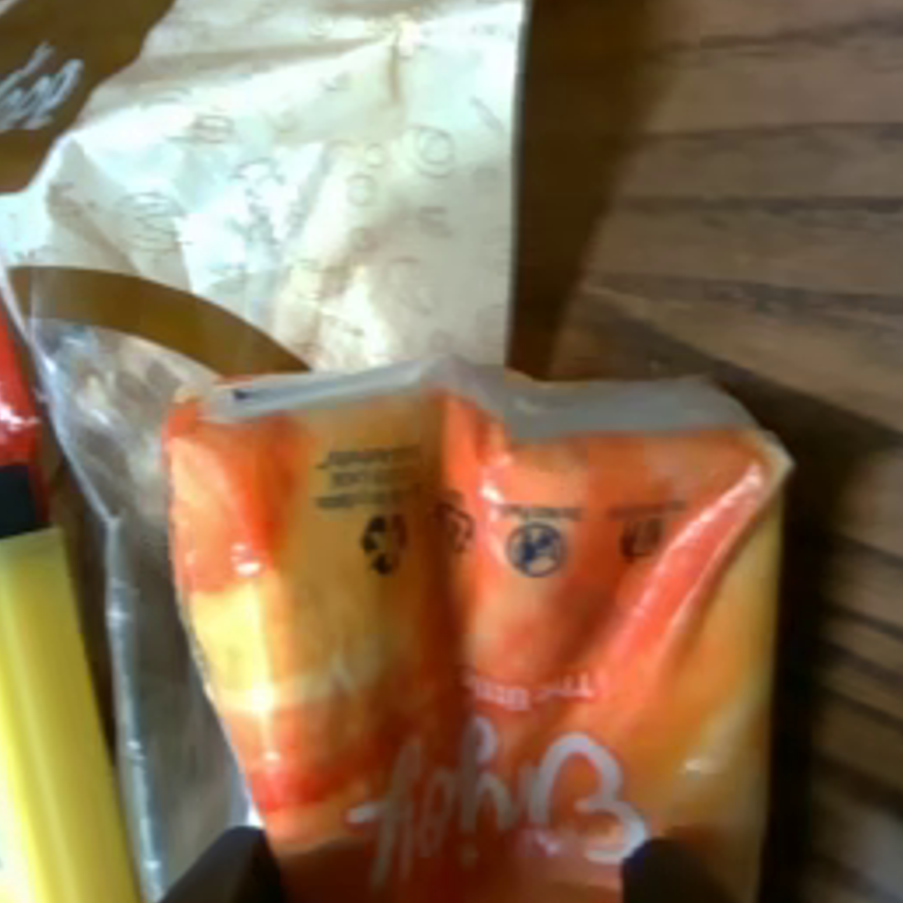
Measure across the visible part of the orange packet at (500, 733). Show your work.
Actual size ~ 4.3 cm
Edges: (229, 733), (768, 733)
Size in pixels = 768 - 229 = 539 px
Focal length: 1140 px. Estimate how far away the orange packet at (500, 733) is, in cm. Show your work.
Depth = focal length * actual size / size in pixels = 1140 * 4.3 / 539 = 9.1 cm
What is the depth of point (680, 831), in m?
0.091
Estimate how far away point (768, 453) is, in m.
0.089
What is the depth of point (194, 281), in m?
0.115
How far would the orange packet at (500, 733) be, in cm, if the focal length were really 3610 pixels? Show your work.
Depth = focal length * actual size / size in pixels = 3610 * 4.3 / 539 = 28.8 cm
